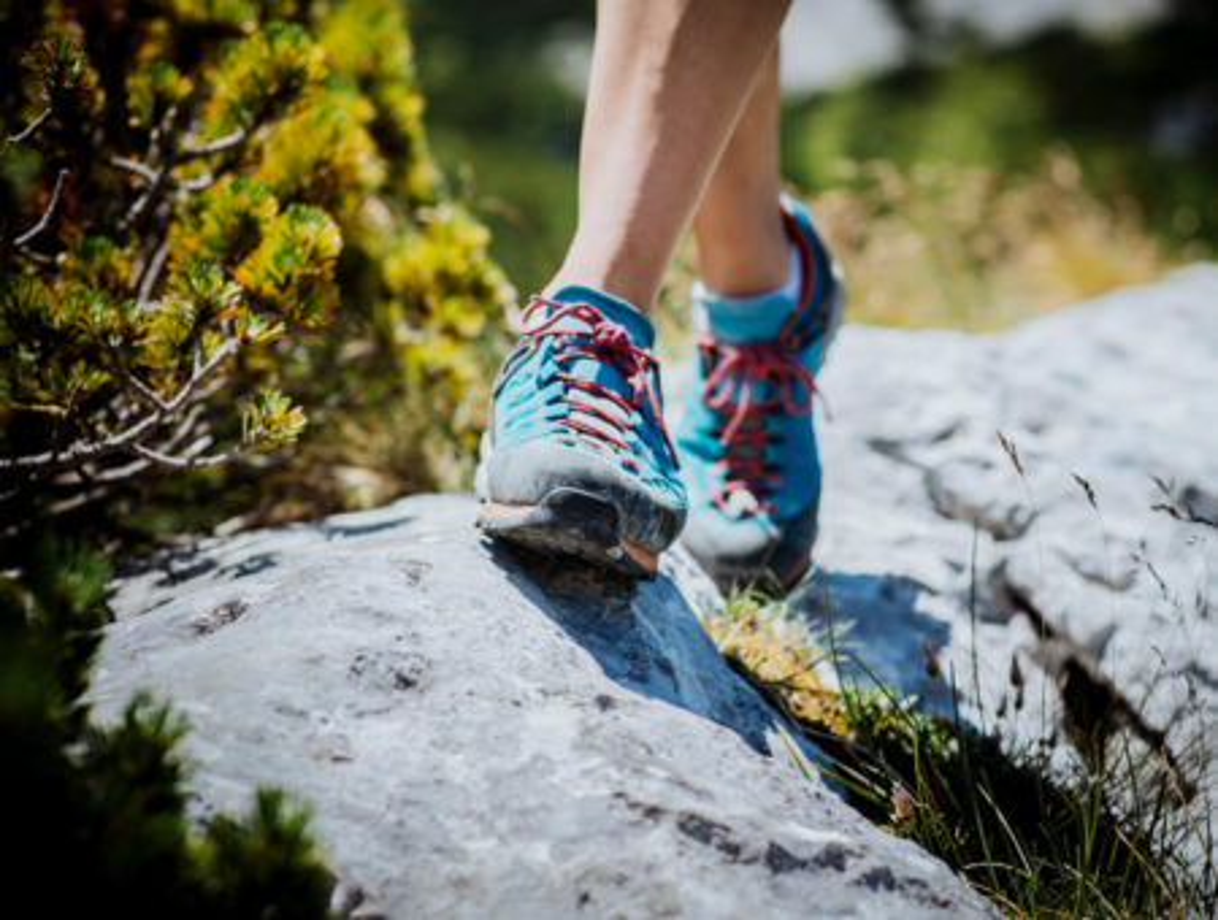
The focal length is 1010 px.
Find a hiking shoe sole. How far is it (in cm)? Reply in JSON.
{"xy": [569, 531], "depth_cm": 47.5}
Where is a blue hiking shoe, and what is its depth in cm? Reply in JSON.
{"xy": [759, 423], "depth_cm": 68.8}
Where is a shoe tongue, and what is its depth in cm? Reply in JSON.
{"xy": [610, 312], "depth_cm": 53.1}
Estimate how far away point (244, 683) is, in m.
0.418
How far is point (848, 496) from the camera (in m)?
0.850
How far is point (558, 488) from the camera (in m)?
0.470
